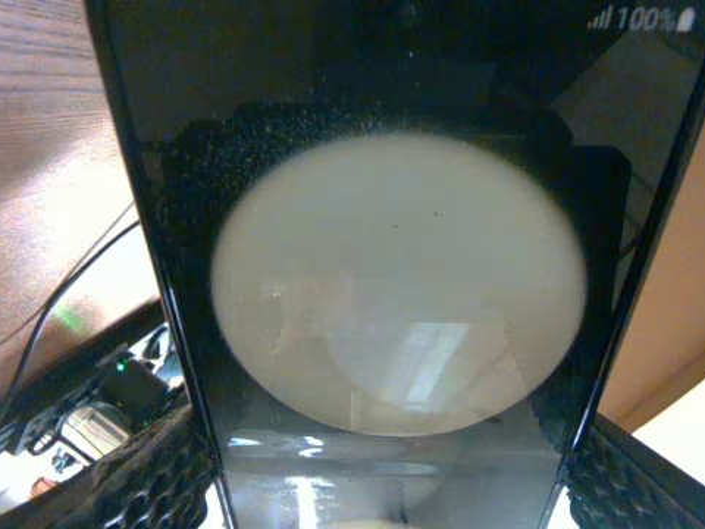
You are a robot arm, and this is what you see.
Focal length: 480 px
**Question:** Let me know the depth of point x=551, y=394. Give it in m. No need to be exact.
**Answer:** Around 0.08 m.

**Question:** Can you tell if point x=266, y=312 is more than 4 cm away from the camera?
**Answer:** Yep.

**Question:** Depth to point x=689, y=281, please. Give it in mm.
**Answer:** Around 797 mm.

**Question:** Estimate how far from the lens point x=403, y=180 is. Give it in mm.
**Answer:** Around 65 mm.

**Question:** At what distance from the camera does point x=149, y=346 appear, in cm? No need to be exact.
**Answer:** Around 58 cm.

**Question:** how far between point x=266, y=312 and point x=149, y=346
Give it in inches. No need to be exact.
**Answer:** Around 22 in.

